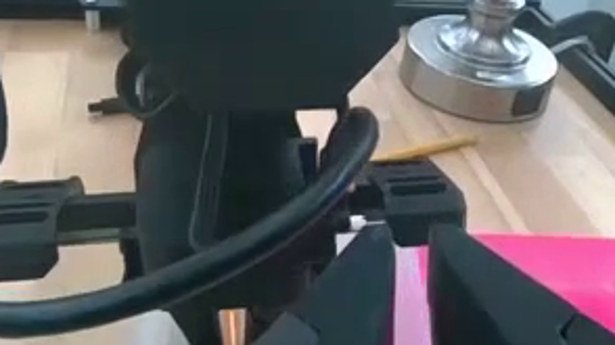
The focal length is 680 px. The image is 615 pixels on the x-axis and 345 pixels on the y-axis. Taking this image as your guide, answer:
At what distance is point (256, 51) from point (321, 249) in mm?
64

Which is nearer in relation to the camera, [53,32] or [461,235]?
[461,235]

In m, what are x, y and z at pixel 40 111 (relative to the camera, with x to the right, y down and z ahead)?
(-0.180, -0.042, 0.471)

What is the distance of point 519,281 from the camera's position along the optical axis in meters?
0.084

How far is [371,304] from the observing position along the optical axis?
77 mm

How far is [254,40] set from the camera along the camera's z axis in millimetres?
161

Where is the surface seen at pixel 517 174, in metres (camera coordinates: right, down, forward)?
(0.148, 0.001, 0.468)

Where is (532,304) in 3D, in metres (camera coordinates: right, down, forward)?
(0.026, 0.015, 0.077)

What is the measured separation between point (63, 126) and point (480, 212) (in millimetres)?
279

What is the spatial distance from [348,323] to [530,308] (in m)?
0.021

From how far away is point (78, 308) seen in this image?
0.153 m

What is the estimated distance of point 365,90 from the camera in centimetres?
53.7

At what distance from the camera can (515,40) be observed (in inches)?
21.40

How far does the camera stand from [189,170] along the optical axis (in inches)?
7.49

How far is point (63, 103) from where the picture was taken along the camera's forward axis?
0.481 meters

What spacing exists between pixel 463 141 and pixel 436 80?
0.195ft

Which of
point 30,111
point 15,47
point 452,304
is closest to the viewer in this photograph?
point 452,304

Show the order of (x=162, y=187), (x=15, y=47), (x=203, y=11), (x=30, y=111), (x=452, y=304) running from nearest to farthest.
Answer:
(x=452, y=304) → (x=203, y=11) → (x=162, y=187) → (x=30, y=111) → (x=15, y=47)

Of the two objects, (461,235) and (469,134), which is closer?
(461,235)

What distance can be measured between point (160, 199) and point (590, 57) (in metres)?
0.516

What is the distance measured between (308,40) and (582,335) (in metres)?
0.111

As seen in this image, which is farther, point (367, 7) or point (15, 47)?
point (15, 47)

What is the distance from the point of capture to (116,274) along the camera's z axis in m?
0.359
